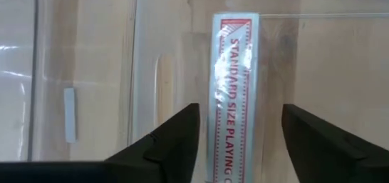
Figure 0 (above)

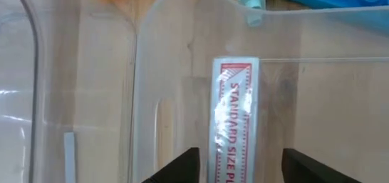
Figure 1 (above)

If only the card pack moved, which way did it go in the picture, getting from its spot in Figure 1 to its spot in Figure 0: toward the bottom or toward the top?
Toward the top
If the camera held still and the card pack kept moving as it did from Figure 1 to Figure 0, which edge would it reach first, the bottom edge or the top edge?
The top edge
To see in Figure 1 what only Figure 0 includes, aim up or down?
Down
